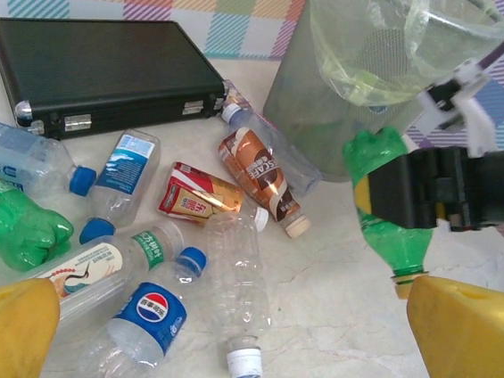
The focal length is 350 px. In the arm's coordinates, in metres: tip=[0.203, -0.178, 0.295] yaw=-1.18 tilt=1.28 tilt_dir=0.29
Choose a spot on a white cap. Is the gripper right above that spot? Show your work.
White cap: pixel (245, 362)
Spot straight below the gripper: below the picture
Gap right in the picture ≈ 0.091 m
Gap up in the picture ≈ 0.058 m
Picture right, in the arm's axes = (cos(yaw), sin(yaw)) = (cos(-1.18), sin(-1.18)) = (0.381, -0.925)
Picture up, in the arm's axes = (-sin(yaw), cos(yaw)) = (0.925, 0.381)
Move = gap right * picture right + gap up * picture up = 0.091 * (0.381, -0.925) + 0.058 * (0.925, 0.381) = (0.088, -0.062) m
Goal = tip + move = (0.203, -0.178) + (0.088, -0.062) = (0.291, -0.240) m
Length of the move = sqrt(0.088^2 + (-0.062)^2) = 0.108 m
Lined up (within 0.02 m)? 0.108 >= 0.02, so no
